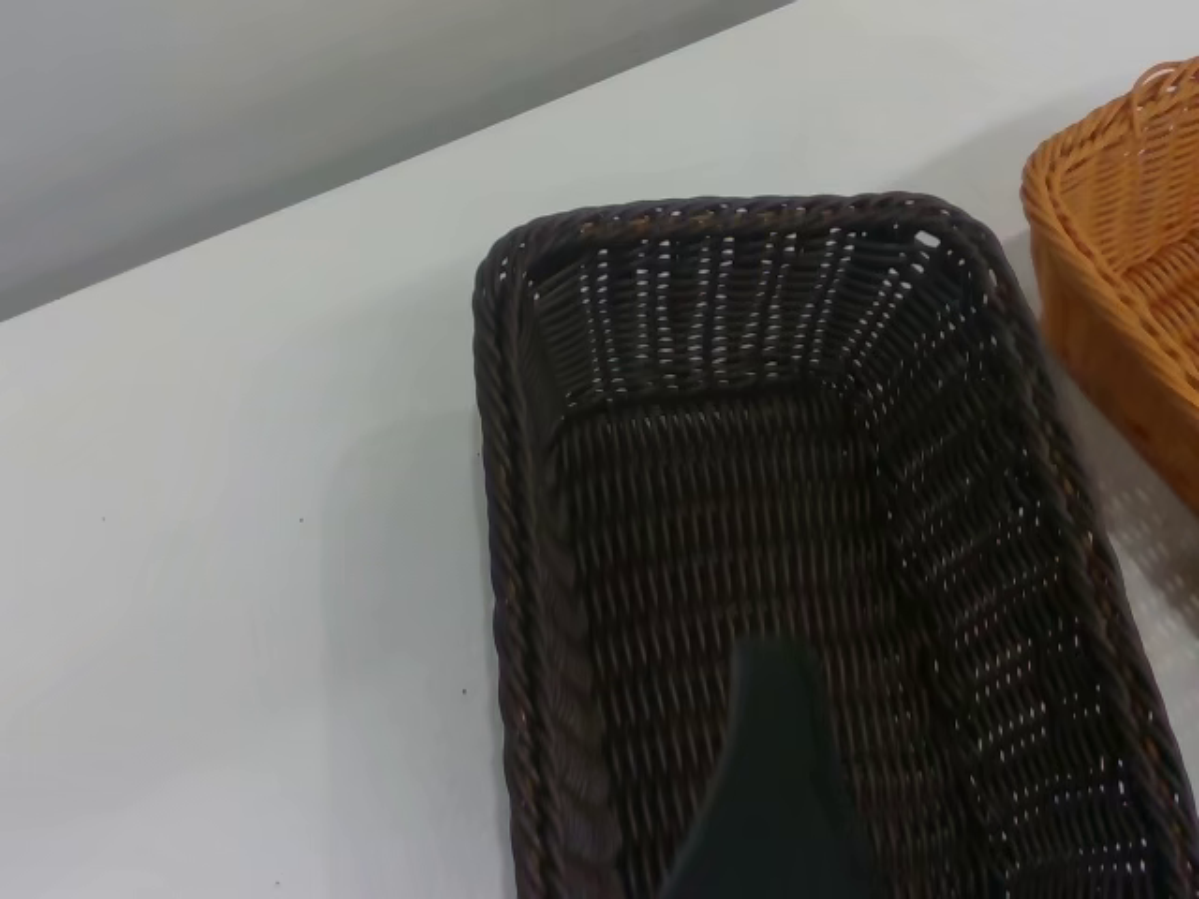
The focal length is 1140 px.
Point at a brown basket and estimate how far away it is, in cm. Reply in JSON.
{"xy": [772, 412], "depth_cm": 51.4}
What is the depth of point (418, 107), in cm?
66.4
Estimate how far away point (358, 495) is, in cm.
50.6
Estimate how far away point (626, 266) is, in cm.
45.2
